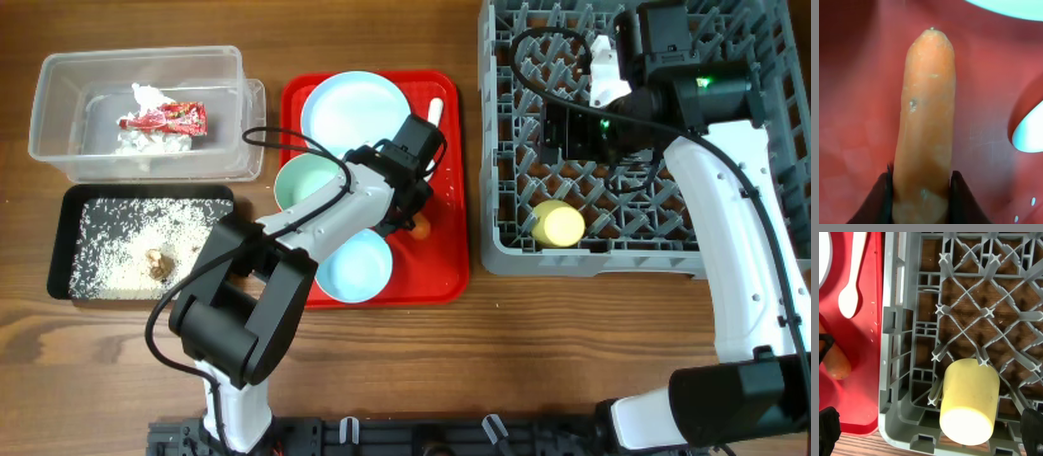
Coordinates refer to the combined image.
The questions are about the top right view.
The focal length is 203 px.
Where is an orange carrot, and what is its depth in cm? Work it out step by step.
Pixel: (925, 112)
Edges: (900, 125), (952, 128)
Size in pixels = √((952 − 900)² + (128 − 125)²) = 52 px
Actual size ≈ 2.1 cm
Distance = focal length × actual size / size in pixels = 203 × 2.1 / 52 = 8.2 cm
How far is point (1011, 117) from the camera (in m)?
0.11
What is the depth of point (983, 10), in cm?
8.7
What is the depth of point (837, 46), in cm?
7.9
